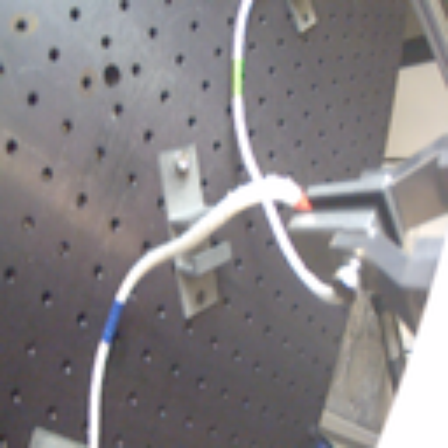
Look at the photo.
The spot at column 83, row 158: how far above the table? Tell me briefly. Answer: Measured up from the table, the spot at column 83, row 158 is at 0.0cm.
